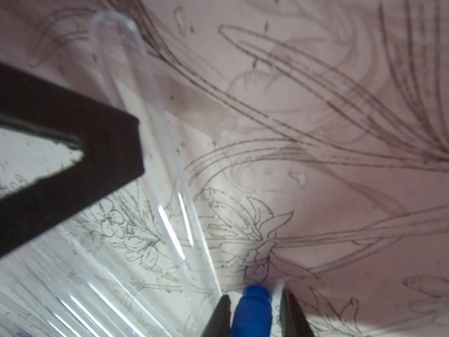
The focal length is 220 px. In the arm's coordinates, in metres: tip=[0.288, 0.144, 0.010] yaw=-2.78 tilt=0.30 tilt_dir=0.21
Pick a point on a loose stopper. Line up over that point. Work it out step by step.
Loose stopper: at (251, 318)
Spot straight below the gripper: (257, 308)
Gap right in the image ~ 0.000 m
Gap up in the image ~ 0.009 m (as if seen from straight overhead; perspective puts the point's pixel below the landing spot)
Image right, in the arm's axes = (cos(yaw), sin(yaw)) = (cos(-2.78), sin(-2.78)) = (-0.935, -0.354)
Image up, in the arm's axes = (-sin(yaw), cos(yaw)) = (0.354, -0.935)
Move = gap right * image right + gap up * image up = 0.000 * (-0.935, -0.354) + 0.009 * (0.354, -0.935) = (0.003, -0.008) m
New position = tip + move = (0.288, 0.144) + (0.003, -0.008) = (0.291, 0.136) m
Distance to move = sqrt(0.003**2 + (-0.008)**2) = 0.009 m
Lined up before moving (within 0.02 m)? 0.009 < 0.02, so yes
